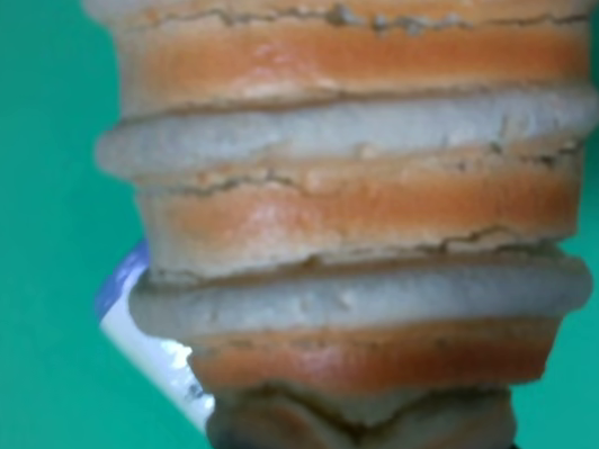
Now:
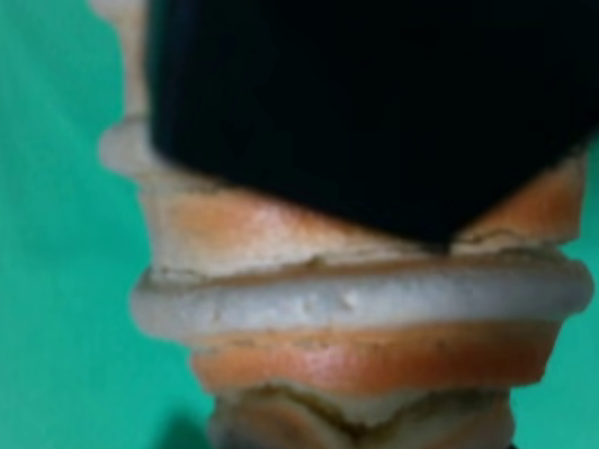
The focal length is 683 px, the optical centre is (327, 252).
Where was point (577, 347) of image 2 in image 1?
out of view
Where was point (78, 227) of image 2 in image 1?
out of view
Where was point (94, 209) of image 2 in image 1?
out of view
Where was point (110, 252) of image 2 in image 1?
out of view
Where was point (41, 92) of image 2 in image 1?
out of view
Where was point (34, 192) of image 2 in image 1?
out of view
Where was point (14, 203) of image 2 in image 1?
out of view
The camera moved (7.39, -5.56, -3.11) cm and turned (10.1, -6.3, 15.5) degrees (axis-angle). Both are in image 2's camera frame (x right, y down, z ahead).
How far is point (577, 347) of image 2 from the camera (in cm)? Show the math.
In image 1: out of view, so can't triangulate
Depth by eye ≈ 29.7 cm
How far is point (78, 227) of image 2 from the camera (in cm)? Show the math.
In image 1: out of view, so can't triangulate
Depth by eye ≈ 32.3 cm
